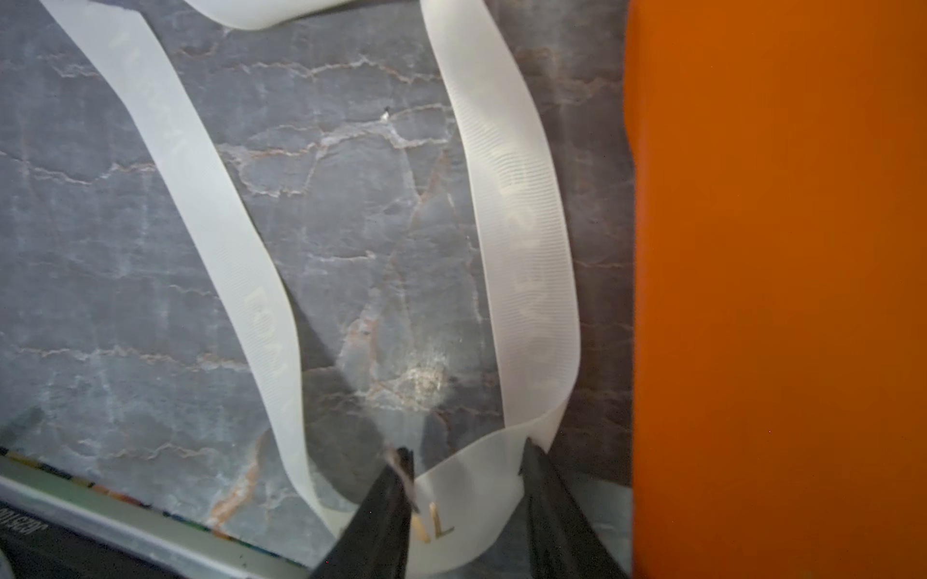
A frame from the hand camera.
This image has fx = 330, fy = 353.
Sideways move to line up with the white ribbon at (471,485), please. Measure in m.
0.002 m right
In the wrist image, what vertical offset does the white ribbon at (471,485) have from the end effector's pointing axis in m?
0.012 m down
